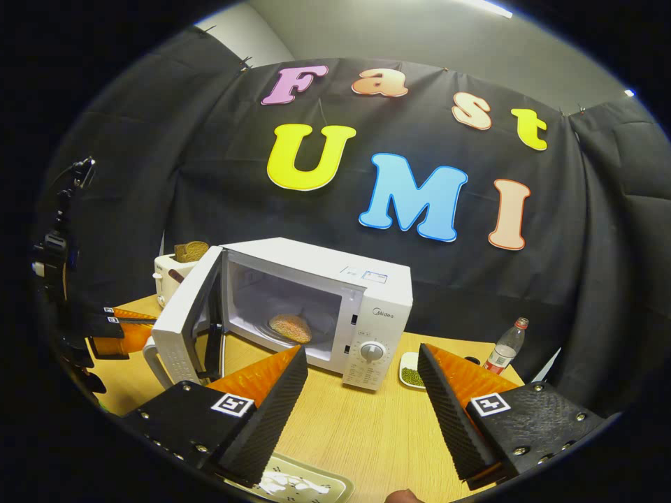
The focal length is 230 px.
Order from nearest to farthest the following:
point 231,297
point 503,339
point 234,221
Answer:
point 503,339
point 231,297
point 234,221

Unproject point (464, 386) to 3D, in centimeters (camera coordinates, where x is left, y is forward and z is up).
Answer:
(-5.9, 7.5, -7.4)

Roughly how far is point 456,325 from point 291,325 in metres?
0.592

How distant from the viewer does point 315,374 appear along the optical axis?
1.322 ft

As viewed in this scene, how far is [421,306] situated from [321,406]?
54.4cm

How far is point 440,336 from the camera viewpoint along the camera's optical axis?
711 mm

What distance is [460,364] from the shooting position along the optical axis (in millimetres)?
97

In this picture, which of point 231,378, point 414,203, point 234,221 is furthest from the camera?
point 234,221

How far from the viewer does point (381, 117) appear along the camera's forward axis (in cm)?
71.1

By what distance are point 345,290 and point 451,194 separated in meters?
0.576

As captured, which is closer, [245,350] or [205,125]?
[245,350]

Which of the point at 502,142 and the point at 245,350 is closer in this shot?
the point at 245,350

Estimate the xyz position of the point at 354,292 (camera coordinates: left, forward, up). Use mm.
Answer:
(-29, 355, -75)

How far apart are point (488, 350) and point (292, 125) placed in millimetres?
1197

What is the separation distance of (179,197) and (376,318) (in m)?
1.065

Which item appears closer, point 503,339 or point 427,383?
point 427,383

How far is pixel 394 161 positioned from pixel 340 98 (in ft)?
1.372

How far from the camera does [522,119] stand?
54.8cm

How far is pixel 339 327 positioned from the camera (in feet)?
1.213

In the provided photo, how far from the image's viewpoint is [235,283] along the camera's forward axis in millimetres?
504

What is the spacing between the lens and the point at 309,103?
0.765m

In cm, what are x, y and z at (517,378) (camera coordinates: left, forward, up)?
(-48.4, 36.3, -39.9)

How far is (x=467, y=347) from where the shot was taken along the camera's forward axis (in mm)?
566
